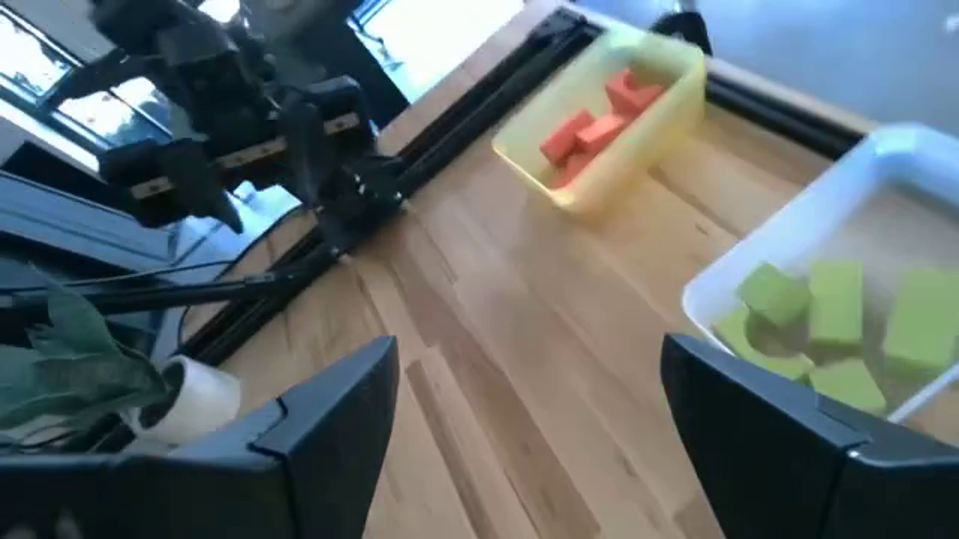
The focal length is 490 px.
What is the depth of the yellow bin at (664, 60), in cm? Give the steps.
Real span ≈ 19.7 cm
Edge pixels: (537, 188), (683, 41)
Span in the image = √((683 − 537)² + (188 − 41)²) = 207 px
Depth = focal length × real span / span in the image = 490 × 19.7 / 207 = 46.6 cm
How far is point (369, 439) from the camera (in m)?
0.09
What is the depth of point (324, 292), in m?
0.64
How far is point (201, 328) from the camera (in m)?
0.71
